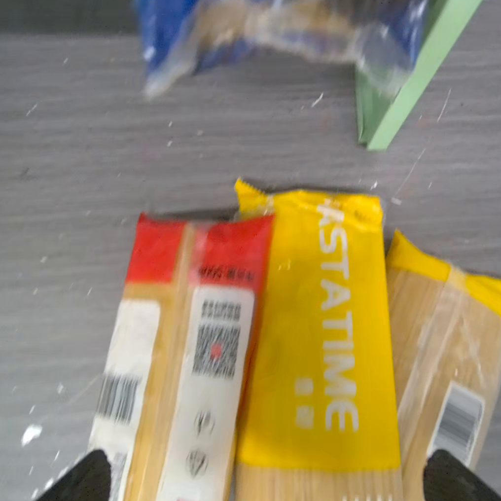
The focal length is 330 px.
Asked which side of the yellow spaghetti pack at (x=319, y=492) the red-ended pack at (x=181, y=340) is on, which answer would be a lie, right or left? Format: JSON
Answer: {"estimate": "right"}
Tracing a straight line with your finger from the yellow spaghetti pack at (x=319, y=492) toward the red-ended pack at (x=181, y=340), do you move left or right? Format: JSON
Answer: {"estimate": "left"}
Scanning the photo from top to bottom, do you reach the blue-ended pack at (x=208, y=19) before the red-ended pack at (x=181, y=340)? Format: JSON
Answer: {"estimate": "yes"}
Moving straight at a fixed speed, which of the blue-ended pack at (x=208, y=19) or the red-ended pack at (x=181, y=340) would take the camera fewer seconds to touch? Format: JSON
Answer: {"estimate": "the blue-ended pack"}
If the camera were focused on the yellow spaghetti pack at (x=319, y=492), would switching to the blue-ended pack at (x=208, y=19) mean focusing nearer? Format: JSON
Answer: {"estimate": "yes"}
